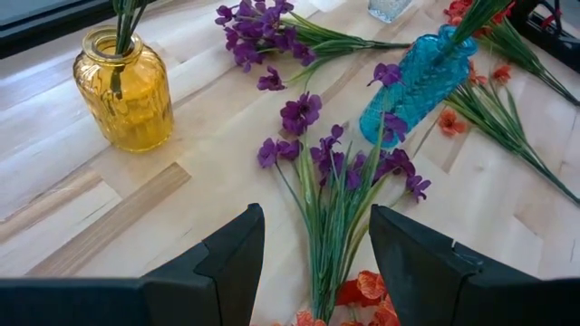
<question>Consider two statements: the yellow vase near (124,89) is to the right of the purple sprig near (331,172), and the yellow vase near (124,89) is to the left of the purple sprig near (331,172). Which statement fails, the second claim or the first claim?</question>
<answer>the first claim</answer>
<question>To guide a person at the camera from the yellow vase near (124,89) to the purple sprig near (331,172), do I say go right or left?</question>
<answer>right</answer>
